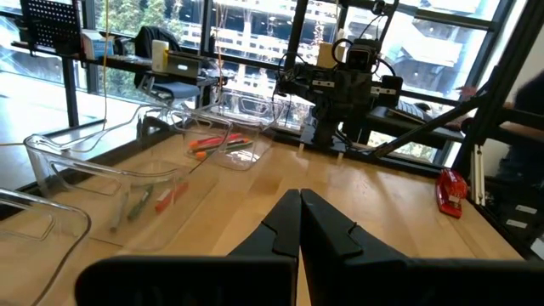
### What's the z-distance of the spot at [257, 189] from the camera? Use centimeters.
50.3 cm.

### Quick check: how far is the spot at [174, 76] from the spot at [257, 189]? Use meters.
1.843 m.

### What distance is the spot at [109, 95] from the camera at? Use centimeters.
377.9 cm.

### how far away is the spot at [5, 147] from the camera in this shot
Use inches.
87.9 in.

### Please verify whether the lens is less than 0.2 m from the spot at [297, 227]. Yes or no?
Yes.

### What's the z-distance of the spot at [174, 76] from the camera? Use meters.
2.065 m.

